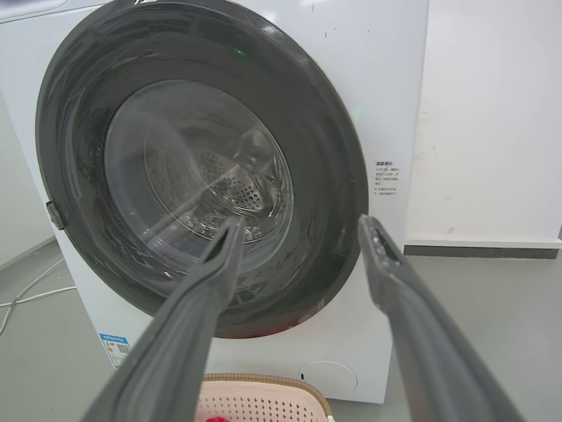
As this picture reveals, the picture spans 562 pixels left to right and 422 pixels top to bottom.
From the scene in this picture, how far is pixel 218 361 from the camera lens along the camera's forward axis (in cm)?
61.1

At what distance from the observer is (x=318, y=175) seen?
344 mm

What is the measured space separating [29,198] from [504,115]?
5.647ft

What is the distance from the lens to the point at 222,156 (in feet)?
1.512

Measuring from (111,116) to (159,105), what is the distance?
2.73 inches

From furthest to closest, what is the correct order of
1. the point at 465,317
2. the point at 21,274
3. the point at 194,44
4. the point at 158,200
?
1. the point at 21,274
2. the point at 465,317
3. the point at 158,200
4. the point at 194,44

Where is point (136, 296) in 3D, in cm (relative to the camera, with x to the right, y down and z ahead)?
(-25.2, 14.9, 51.5)

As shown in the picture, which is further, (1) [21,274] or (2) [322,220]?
(1) [21,274]

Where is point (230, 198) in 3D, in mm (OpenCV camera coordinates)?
(-84, -21, 492)

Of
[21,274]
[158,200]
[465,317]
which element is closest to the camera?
[158,200]

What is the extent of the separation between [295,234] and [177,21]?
0.290 metres

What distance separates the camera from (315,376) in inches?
22.11

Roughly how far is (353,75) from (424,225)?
2.447 ft

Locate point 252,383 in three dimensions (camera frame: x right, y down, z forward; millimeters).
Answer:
(-52, 315, 530)

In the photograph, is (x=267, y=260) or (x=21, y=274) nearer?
(x=267, y=260)

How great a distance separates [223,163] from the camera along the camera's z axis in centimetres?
46.7

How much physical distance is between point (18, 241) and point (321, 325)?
52.73 inches

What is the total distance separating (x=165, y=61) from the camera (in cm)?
35.9

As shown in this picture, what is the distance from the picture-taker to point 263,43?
0.304m

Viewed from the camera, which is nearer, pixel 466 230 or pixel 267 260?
pixel 267 260

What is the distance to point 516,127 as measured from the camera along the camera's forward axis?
0.741 meters

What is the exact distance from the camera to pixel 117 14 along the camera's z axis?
0.337 metres

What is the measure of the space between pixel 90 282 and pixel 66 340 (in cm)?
44.1
